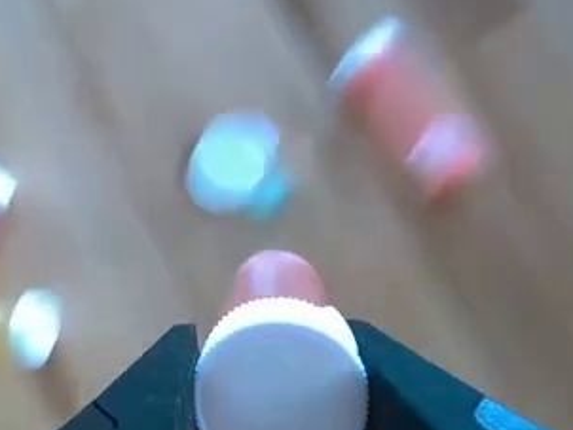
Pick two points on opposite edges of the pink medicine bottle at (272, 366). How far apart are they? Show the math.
Actual size: about 2.4 cm
Endpoints: (196, 366), (361, 366)
Apparent size = 361 - 196 = 165 px
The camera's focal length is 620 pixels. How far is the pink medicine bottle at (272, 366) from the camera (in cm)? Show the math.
Depth = focal length * actual size / apparent size = 620 * 2.4 / 165 = 9.0 cm
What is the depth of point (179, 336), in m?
0.10
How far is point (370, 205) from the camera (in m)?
0.26
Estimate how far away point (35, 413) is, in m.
0.29
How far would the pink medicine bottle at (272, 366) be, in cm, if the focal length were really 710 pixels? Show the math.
Depth = focal length * actual size / apparent size = 710 * 2.4 / 165 = 10.3 cm
